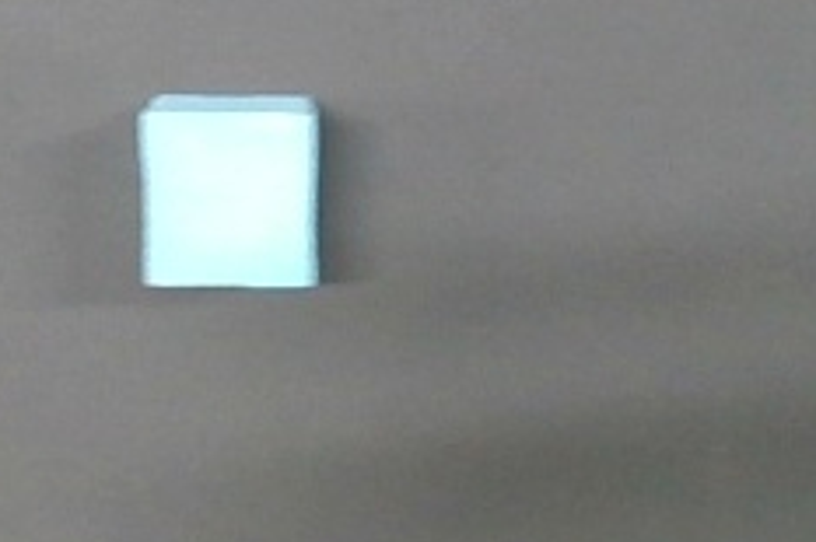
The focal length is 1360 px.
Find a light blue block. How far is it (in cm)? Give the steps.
Position in the image: (229, 162)
Opposite edges: (141, 192), (316, 192)
Apparent span = 316 - 141 = 175 px
Physical span ≈ 6.0 cm
Distance = focal length × physical span / apparent span = 1360 × 6.0 / 175 = 46.6 cm
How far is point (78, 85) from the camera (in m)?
0.52
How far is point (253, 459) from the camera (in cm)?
55.9
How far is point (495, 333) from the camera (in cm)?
54.4
